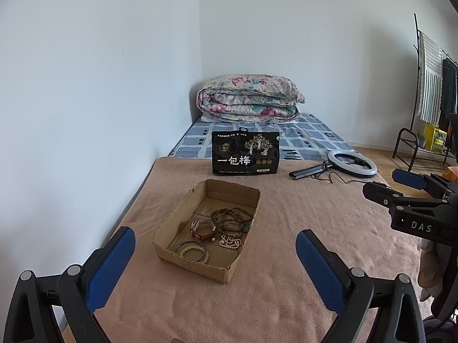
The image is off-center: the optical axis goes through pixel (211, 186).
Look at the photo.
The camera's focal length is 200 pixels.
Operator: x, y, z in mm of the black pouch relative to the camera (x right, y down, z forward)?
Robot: (108, -54, 654)
